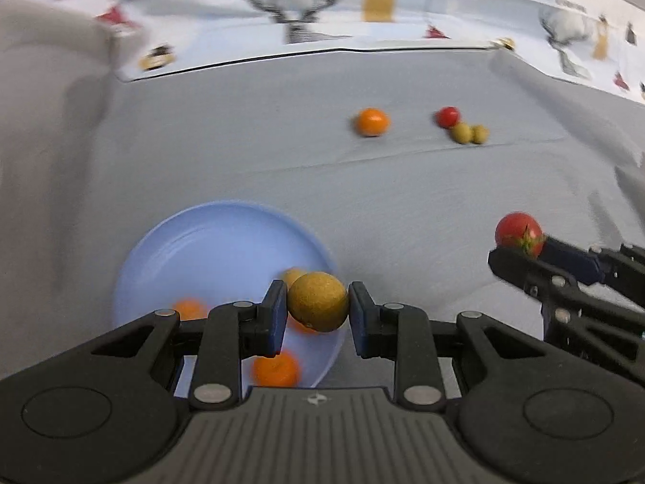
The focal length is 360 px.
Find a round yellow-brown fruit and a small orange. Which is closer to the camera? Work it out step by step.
Round yellow-brown fruit: pixel (318, 299), depth ≈ 12.6 cm
Small orange: pixel (280, 370), depth ≈ 24.7 cm
Compare the depths: 12.6 < 24.7
Answer: round yellow-brown fruit
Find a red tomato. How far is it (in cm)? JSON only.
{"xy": [517, 229], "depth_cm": 19.3}
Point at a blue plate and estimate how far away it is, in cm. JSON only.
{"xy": [222, 251], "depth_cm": 32.1}
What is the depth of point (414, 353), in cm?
7.6
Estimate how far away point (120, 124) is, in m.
0.402
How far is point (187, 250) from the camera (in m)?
0.315
